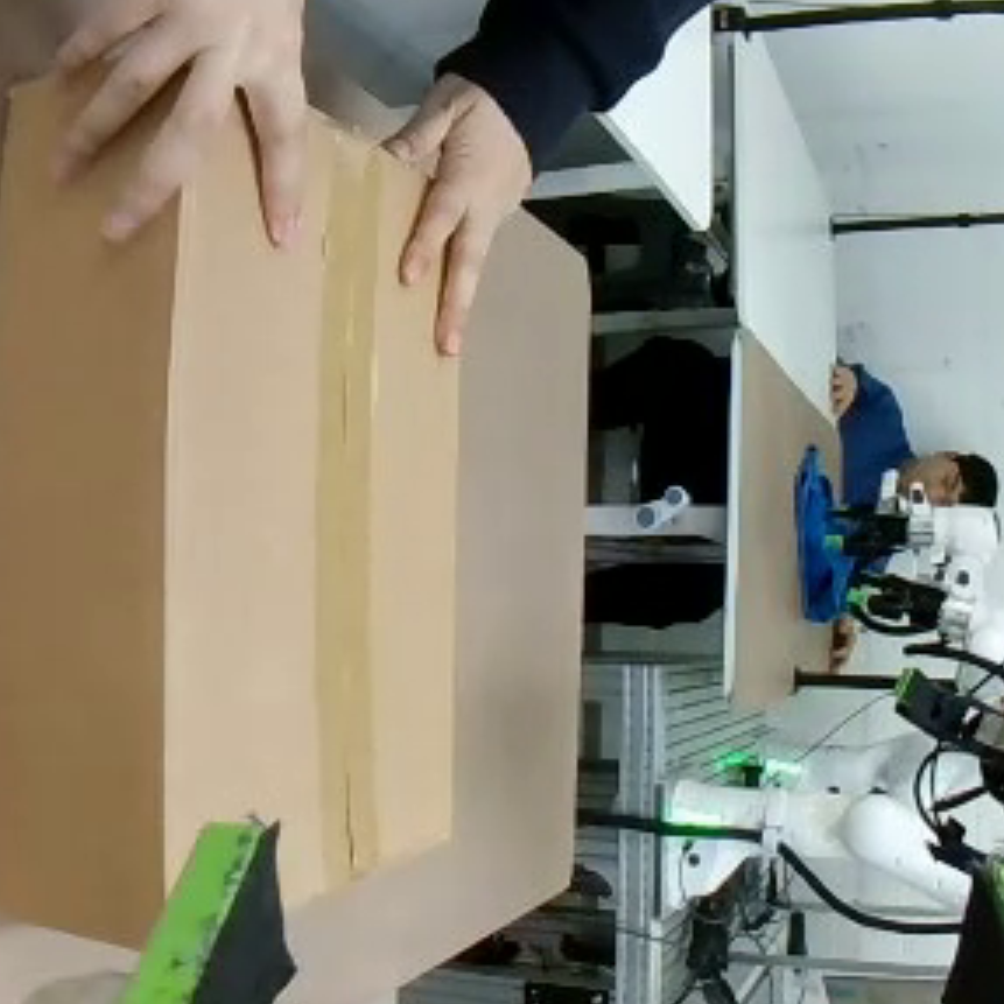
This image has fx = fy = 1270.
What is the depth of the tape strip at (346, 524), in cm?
58.0
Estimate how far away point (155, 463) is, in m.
0.449
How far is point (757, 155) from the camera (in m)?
2.061
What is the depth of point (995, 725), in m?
0.780
